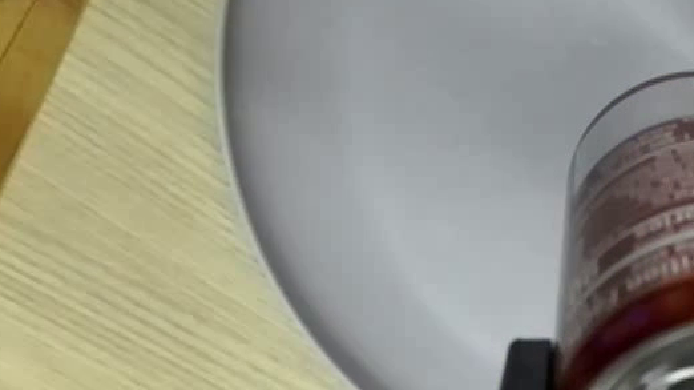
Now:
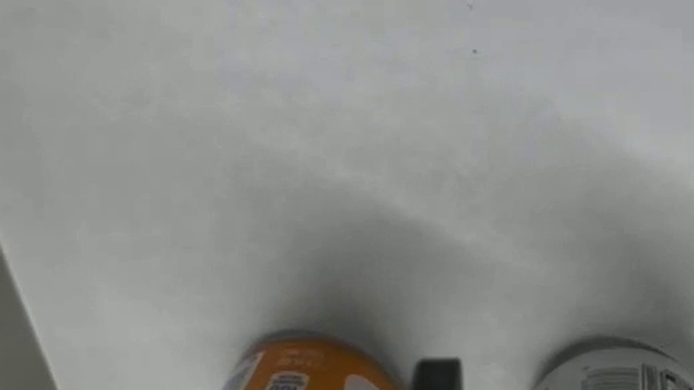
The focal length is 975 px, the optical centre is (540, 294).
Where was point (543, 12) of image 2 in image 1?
out of view
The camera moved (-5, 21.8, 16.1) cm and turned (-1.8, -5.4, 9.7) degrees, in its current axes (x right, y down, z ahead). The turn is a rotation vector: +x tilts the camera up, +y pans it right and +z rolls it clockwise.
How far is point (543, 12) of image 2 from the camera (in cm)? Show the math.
Match in image 1: out of view, so can't triangulate
Depth by eye ~ 24.0 cm
